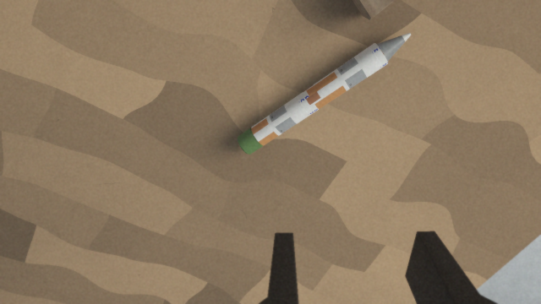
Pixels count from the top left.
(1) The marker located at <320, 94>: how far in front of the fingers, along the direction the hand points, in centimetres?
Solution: approximately 14.7cm
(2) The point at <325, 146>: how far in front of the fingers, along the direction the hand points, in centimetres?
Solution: approximately 16.2cm
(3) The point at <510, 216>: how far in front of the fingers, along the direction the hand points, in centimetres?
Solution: approximately 16.1cm
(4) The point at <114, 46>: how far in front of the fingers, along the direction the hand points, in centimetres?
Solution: approximately 16.3cm
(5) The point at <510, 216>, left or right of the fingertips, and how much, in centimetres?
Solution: right: 18.7cm
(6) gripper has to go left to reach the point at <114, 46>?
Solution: yes
